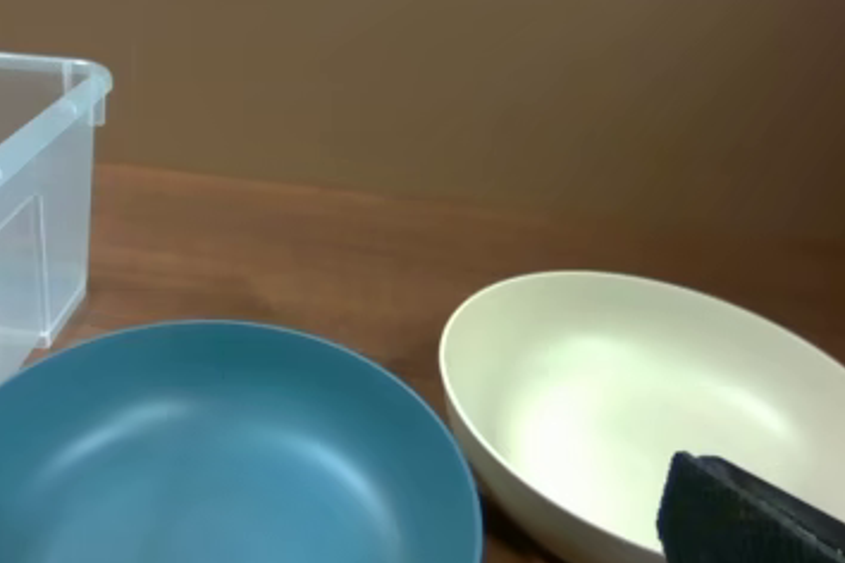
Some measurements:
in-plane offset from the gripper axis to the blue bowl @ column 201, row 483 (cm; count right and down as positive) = (-5, 18)
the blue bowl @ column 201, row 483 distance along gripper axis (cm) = 18
